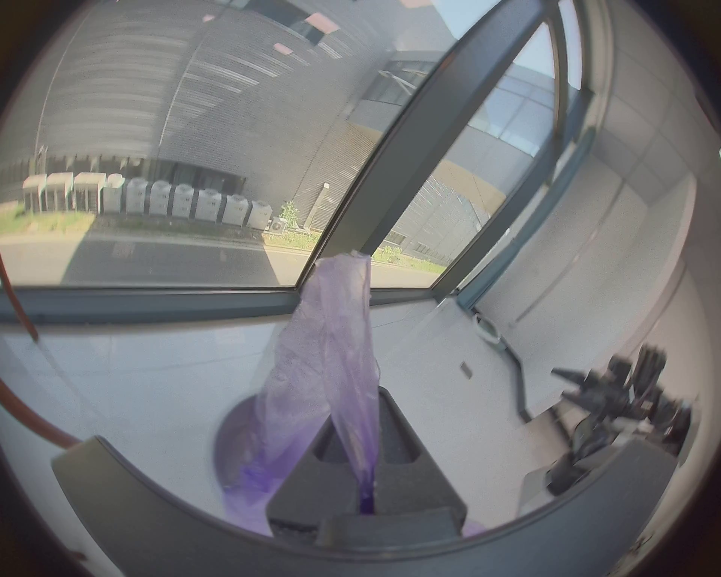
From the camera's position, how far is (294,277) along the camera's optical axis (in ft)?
2.416

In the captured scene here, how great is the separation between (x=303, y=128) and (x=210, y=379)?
66.8 centimetres

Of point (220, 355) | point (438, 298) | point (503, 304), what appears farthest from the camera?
point (503, 304)

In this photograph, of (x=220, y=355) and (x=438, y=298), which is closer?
(x=220, y=355)

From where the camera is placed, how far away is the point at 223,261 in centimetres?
51.3

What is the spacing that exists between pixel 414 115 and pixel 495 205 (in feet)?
4.577

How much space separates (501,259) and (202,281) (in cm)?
261.5

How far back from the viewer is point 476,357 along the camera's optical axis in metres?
1.468

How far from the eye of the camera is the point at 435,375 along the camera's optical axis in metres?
0.962

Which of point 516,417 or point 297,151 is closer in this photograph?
point 297,151

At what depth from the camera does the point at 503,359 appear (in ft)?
6.235

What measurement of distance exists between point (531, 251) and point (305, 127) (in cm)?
279.6

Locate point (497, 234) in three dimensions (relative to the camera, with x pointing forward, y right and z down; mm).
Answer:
(1479, 1219, -482)

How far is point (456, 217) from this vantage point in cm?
115.6

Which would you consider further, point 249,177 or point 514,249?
point 514,249

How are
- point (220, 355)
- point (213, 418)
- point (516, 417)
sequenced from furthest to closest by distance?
1. point (516, 417)
2. point (220, 355)
3. point (213, 418)

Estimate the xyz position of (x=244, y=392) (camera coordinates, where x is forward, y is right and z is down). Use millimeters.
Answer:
(432, -304, 273)

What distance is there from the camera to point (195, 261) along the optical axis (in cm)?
45.3

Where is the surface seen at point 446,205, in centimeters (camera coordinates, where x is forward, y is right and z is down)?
(99.0, 48.2, -46.7)

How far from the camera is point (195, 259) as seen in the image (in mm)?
450

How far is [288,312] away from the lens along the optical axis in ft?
2.364

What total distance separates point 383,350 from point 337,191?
27.22 inches

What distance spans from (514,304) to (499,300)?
0.690 ft
